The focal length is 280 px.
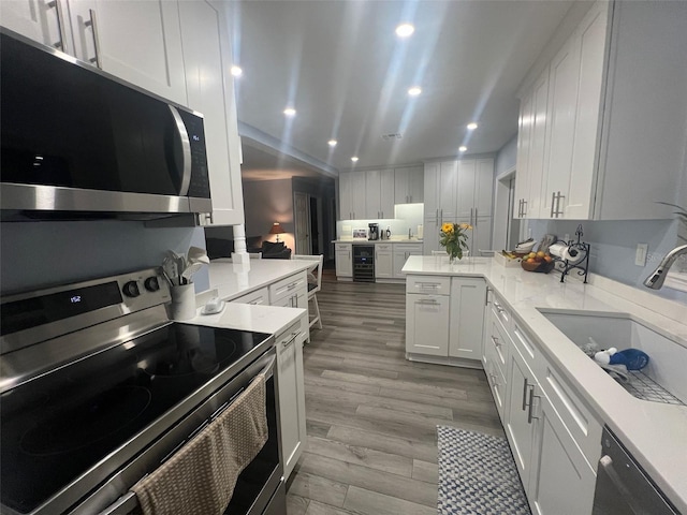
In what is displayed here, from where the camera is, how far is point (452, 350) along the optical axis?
2568mm

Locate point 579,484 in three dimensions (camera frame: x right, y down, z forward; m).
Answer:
(0.72, 0.69, 0.86)

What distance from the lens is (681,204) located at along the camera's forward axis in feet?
4.36

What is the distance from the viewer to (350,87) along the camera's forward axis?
253 cm

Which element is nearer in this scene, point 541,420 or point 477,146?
point 541,420

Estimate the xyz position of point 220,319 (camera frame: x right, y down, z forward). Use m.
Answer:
(-0.60, 0.30, 1.37)

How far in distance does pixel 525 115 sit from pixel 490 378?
2285 mm

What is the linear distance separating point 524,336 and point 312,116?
9.81 feet

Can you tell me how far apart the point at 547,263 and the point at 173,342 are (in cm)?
270

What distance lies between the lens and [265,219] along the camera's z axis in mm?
7469

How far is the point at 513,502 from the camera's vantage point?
1382 mm

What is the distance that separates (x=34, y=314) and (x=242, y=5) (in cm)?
179

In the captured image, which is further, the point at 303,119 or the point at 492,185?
the point at 492,185

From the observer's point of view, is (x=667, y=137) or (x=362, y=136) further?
(x=362, y=136)

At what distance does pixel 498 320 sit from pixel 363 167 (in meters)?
5.07

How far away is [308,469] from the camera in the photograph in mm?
1582

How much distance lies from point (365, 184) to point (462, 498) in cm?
581

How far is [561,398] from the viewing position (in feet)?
3.21

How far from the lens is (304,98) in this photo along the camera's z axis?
8.96 feet

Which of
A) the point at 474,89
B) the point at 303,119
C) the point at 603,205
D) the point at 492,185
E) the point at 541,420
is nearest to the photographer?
the point at 541,420

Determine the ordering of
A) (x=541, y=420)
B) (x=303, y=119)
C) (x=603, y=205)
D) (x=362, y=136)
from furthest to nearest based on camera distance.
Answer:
(x=362, y=136) > (x=303, y=119) > (x=603, y=205) > (x=541, y=420)

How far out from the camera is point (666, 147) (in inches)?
52.6

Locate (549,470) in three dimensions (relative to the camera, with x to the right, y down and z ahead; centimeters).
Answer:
(79, 82, 108)
